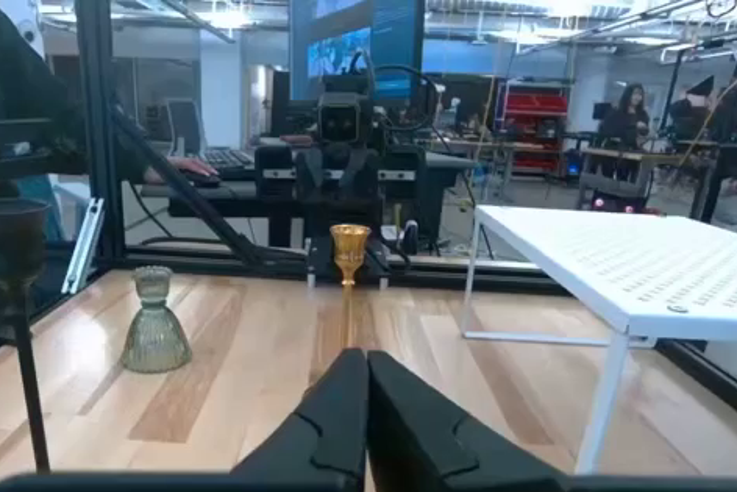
**Question:** Say whether the black holder at (x=2, y=221) is less than 0.067 m from the pincer tips.
**Answer:** nope

